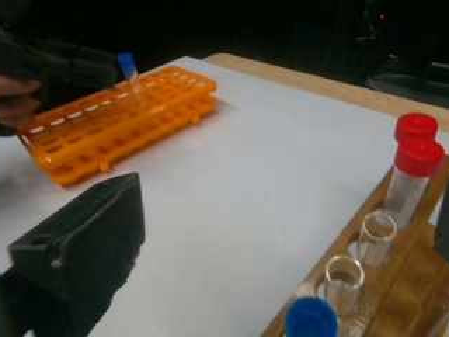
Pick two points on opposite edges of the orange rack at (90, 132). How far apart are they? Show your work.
Actual span ≈ 23.5 cm
Edge pixels: (32, 158), (215, 87)
Span in pixels = √((215 − 32)² + (158 − 87)²) = 196 px
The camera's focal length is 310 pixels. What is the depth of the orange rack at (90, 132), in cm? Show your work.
Depth = focal length × actual span ÷ span in pixels = 310 × 23.5 ÷ 196 = 37.2 cm
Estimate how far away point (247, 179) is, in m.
0.34
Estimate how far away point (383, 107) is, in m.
0.47
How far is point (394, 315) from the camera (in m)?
0.20
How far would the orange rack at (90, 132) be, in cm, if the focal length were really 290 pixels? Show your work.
Depth = focal length × actual span ÷ span in pixels = 290 × 23.5 ÷ 196 = 34.8 cm
